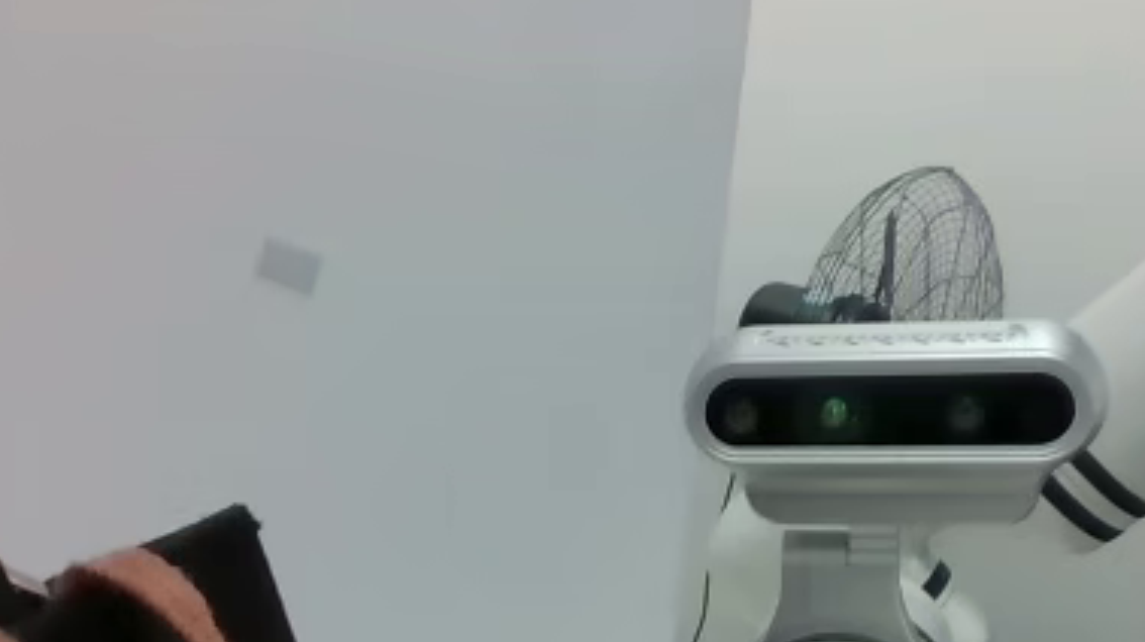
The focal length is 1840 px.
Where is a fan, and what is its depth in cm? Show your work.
Location: (901, 249)
Endpoints: (828, 243), (995, 243)
Apparent size = 995 - 828 = 167 px
Actual size ≈ 20.7 cm
Distance = focal length · actual size / apparent size = 1840 · 20.7 / 167 = 228.1 cm
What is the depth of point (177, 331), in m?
0.891
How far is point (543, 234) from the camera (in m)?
0.860
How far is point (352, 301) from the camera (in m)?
0.877
